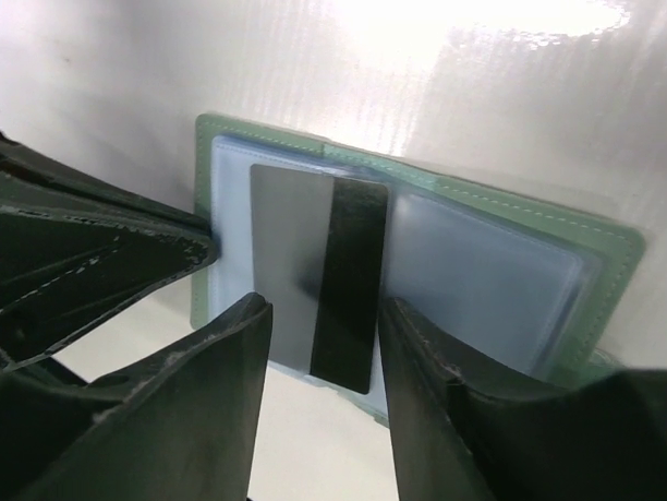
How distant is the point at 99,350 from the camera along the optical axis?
0.891ft

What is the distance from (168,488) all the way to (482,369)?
0.058 metres

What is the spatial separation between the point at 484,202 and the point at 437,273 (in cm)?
2.8

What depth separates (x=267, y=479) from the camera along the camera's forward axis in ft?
0.783

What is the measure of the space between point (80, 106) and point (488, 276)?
200 millimetres

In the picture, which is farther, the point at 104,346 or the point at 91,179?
the point at 104,346

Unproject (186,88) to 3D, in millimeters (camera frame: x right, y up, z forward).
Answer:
(-60, 66, 173)

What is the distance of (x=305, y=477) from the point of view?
22.2cm

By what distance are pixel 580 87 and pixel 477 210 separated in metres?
0.043

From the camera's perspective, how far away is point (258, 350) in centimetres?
13.0

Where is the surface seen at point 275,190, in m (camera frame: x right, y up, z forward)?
(-0.022, 0.023, 0.164)

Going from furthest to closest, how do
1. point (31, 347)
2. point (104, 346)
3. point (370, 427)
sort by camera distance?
1. point (104, 346)
2. point (370, 427)
3. point (31, 347)

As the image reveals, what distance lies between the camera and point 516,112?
0.124m

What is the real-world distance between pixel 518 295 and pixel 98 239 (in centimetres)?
14.2

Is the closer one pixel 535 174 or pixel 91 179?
pixel 535 174

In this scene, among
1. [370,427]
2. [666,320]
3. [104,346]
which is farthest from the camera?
[104,346]

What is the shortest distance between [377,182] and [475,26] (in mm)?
54

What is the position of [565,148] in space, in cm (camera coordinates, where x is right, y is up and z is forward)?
(6.6, 2.9, 12.1)

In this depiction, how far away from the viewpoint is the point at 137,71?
0.593 ft

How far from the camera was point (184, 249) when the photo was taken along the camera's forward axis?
0.550 feet

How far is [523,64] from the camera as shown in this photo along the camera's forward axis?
11.9cm

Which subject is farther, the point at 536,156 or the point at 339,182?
the point at 339,182

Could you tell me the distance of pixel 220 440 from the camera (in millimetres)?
86
